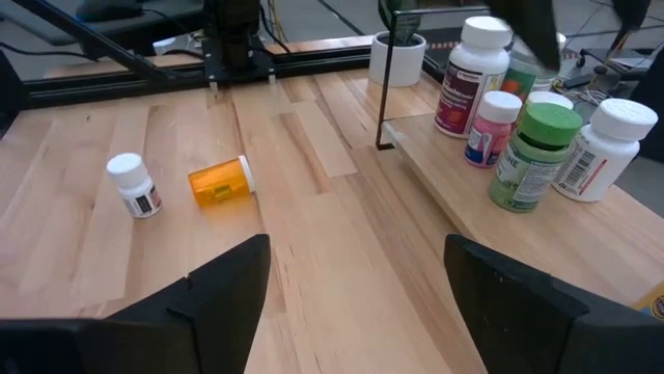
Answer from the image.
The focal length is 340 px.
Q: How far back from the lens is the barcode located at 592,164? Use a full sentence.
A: Measured from the camera, the barcode located at 592,164 is 12.5 inches away.
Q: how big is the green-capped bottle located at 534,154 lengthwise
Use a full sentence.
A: The longest visible dimension of the green-capped bottle located at 534,154 is 4.0 inches.
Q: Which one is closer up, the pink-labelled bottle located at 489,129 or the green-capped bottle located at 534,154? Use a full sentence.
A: Of the two, the pink-labelled bottle located at 489,129 and the green-capped bottle located at 534,154, the one nearest the camera is the green-capped bottle.
